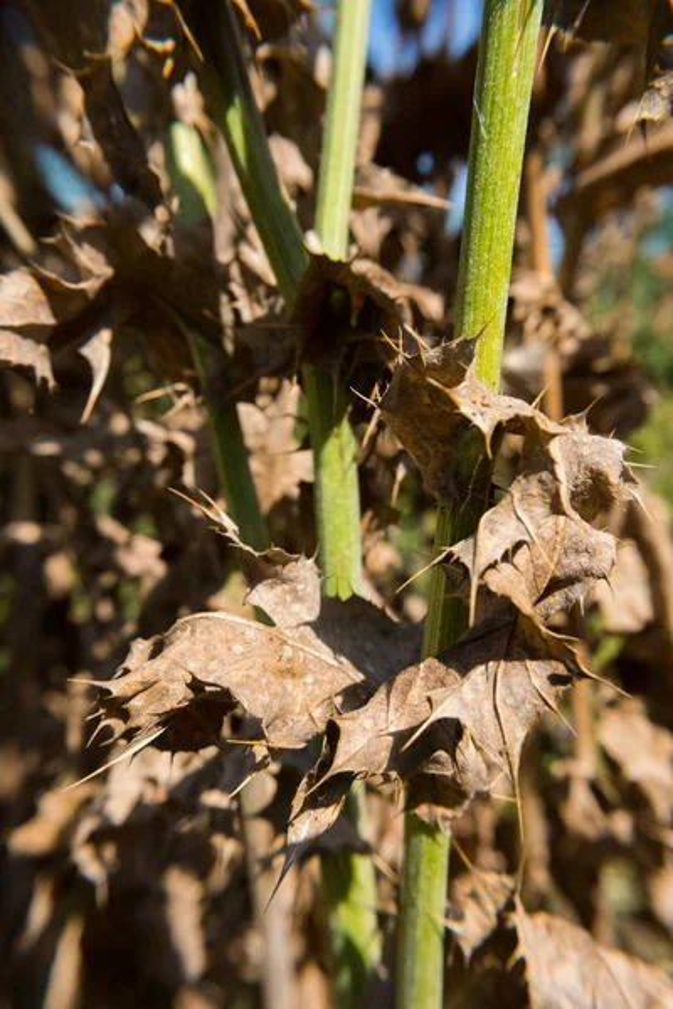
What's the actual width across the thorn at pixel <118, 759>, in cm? 0.1 centimeters
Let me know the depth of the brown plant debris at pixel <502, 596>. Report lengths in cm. 28.0 centimeters
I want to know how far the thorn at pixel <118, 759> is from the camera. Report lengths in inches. 11.2 inches
